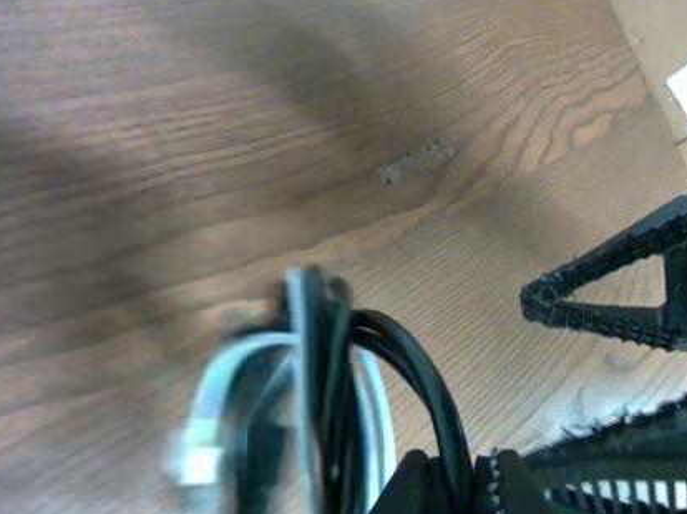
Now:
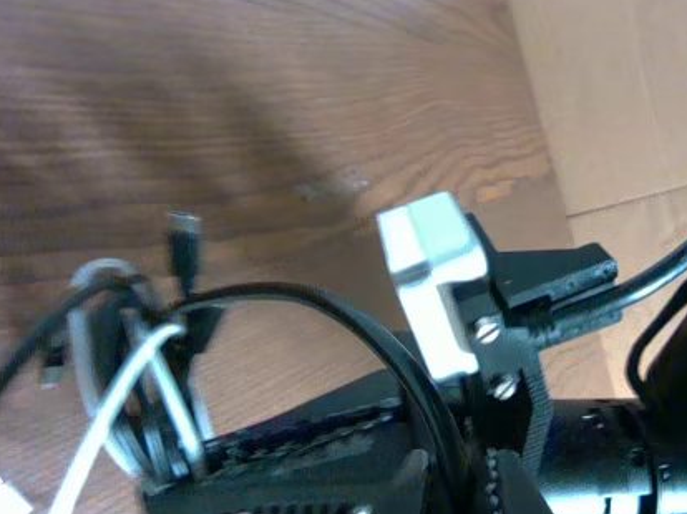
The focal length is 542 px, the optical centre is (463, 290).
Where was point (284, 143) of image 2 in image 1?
[356, 124]
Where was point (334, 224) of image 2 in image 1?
[425, 204]
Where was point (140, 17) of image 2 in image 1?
[176, 17]
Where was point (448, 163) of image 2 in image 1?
[537, 108]
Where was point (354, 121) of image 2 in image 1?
[426, 84]
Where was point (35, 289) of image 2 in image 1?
[126, 342]
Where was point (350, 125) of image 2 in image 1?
[423, 89]
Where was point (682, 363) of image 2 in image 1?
moved
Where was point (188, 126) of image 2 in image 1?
[250, 128]
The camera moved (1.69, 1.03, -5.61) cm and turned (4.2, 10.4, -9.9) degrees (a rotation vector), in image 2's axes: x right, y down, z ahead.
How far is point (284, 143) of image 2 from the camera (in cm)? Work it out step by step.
In image 1: (356, 124)
Lens distortion: small
Corrected for the turn = (356, 124) rotated by (-4.2, -10.4, 9.9) degrees = (281, 135)
Parallax in y = 135 - 143 = -8 px, too small to triangulate
Depth by eye ≈ 40.8 cm
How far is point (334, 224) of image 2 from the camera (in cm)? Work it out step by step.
In image 1: (425, 204)
Lens distortion: small
Corrected for the turn = (425, 204) rotated by (-4.2, -10.4, 9.9) degrees = (337, 229)
Parallax in y = 229 - 224 = 5 px, too small to triangulate
Depth by eye ≈ 43.7 cm
